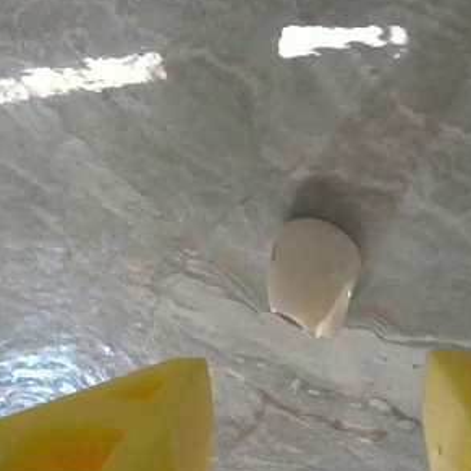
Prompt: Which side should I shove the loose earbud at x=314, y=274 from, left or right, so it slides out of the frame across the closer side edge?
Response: left

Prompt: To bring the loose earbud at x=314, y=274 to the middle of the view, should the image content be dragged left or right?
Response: left

